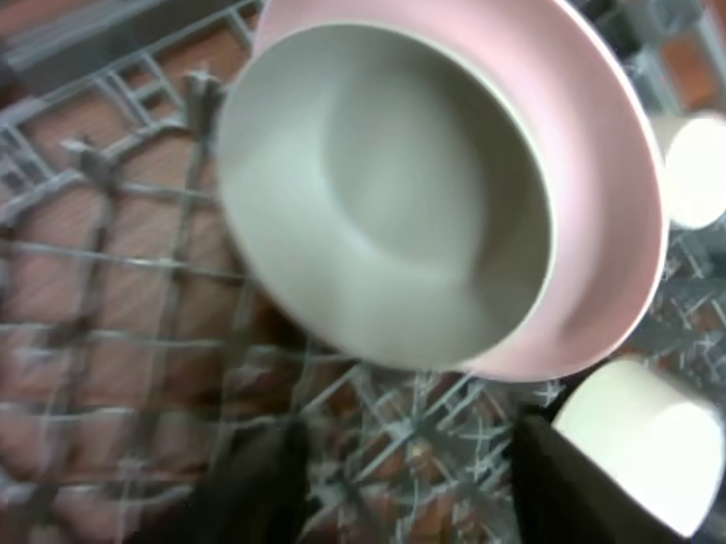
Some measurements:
**Question:** gripper has to go left to reach the dishwasher rack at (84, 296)? Write 1 for yes and 0 for no.
**Answer:** 1

**Question:** How far away along the pointing direction is the dishwasher rack from the gripper fingertips? Use millimetres. Reply in plain English.
**Answer:** About 156 millimetres, forward only.

